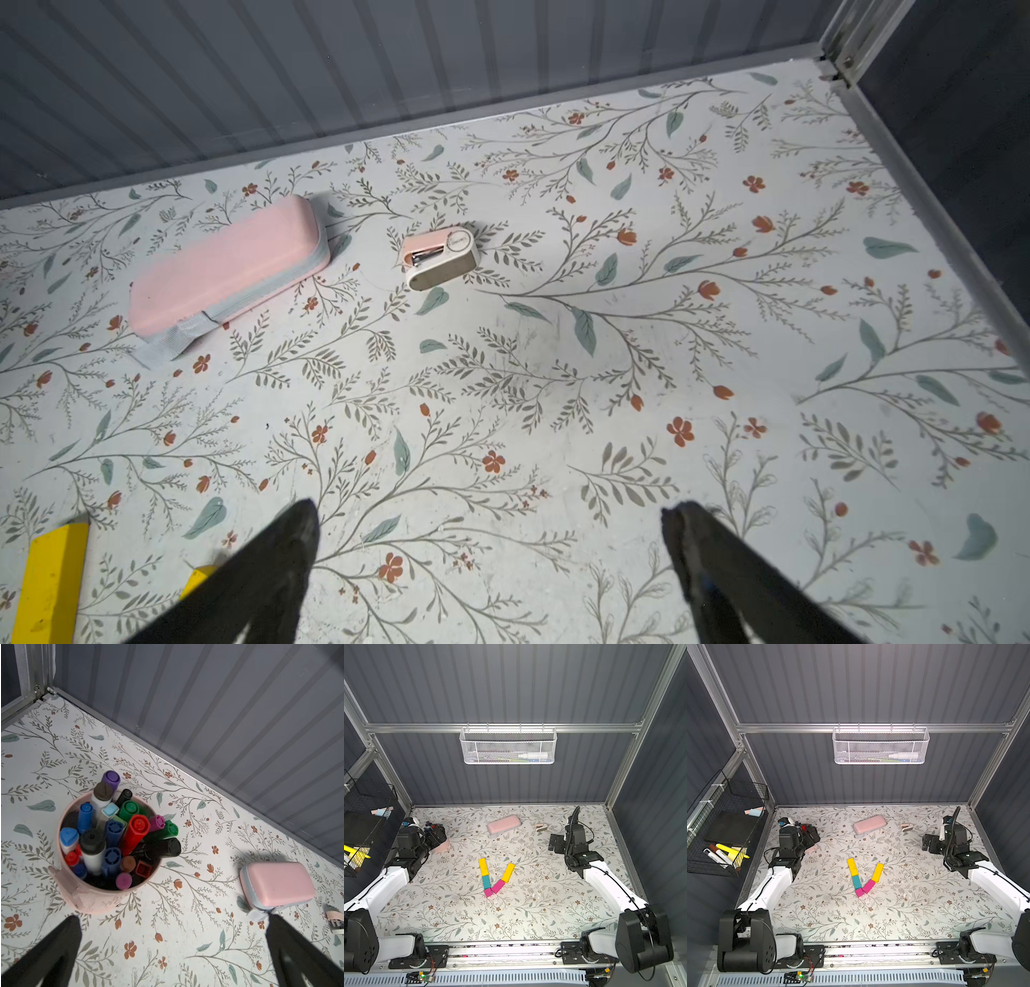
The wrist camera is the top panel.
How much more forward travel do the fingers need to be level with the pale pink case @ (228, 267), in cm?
22.6 cm
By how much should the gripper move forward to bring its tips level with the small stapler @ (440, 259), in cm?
21.9 cm
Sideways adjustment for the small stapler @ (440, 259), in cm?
left: 5.0 cm
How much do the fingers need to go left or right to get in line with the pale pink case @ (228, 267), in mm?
left: 232 mm
